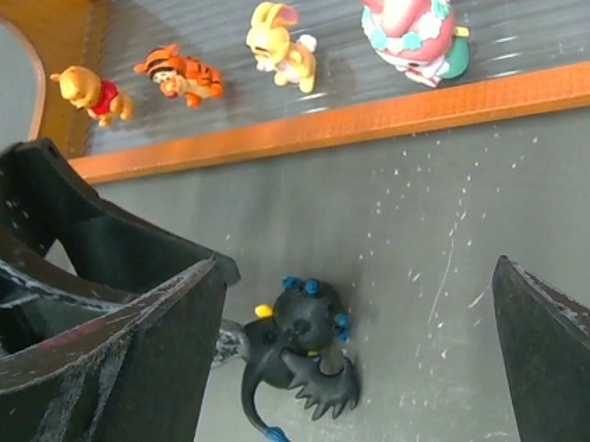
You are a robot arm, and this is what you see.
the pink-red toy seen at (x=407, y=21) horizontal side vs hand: right
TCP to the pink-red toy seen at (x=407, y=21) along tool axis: 13.3 cm
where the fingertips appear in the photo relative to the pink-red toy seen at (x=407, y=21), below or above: below
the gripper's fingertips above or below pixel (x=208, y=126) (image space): below
